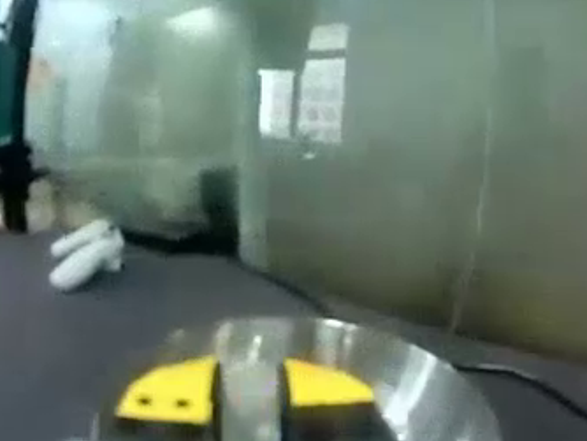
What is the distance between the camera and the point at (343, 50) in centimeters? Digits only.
49.3
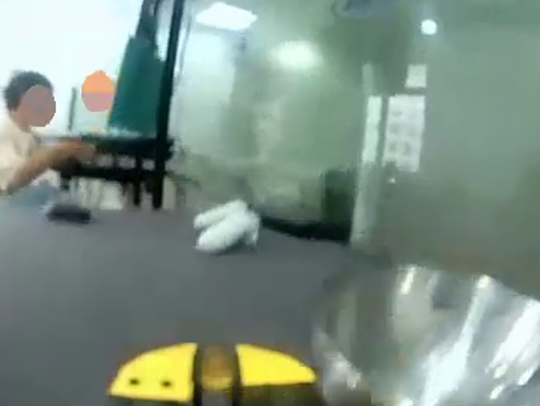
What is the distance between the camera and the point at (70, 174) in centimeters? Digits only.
155.1
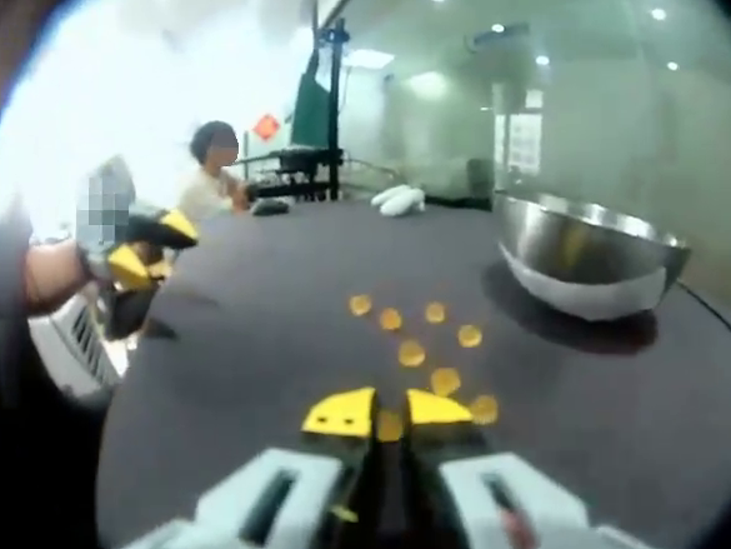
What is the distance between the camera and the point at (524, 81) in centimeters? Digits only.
42.9
